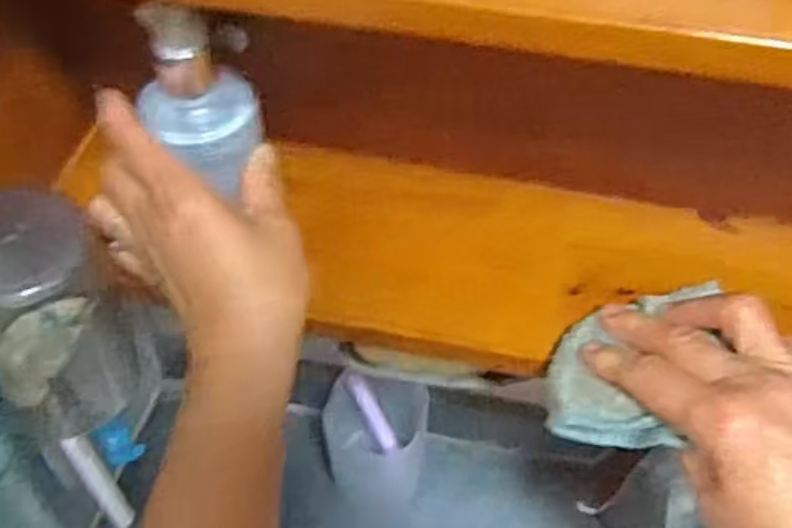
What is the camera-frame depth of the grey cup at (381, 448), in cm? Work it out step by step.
Edge pixels: (377, 378), (377, 527)
Actual size across the line of sight: about 11.5 cm
Size in the image = 527 - 378 = 149 px
Focal length: about 880 px
Depth = focal length * actual size / size in the image = 880 * 11.5 / 149 = 67.9 cm
